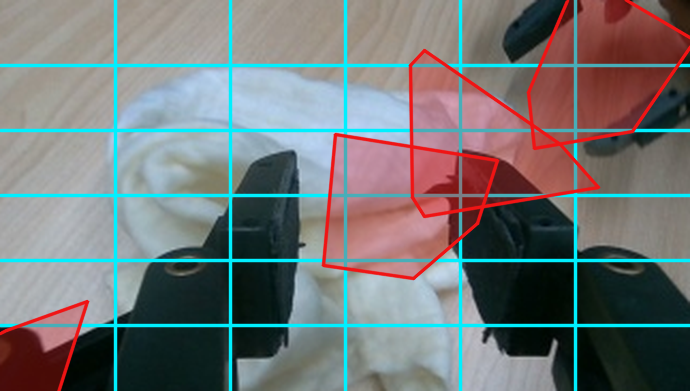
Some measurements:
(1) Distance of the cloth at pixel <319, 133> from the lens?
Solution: about 0.180 metres
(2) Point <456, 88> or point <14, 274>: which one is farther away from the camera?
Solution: point <456, 88>
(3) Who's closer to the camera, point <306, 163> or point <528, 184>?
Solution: point <528, 184>
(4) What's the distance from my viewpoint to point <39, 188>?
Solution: about 0.192 metres
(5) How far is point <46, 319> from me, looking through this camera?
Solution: about 0.169 metres
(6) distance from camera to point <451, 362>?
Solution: about 0.181 metres
